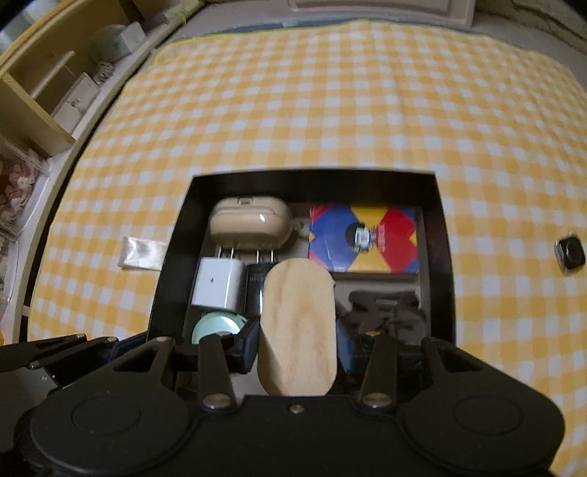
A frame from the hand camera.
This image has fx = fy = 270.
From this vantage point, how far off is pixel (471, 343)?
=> Roughly 0.189 m
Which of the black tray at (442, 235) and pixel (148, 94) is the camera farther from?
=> Pixel (148, 94)
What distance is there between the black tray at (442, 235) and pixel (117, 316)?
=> Roughly 0.312 m
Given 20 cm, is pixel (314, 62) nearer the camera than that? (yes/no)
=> No
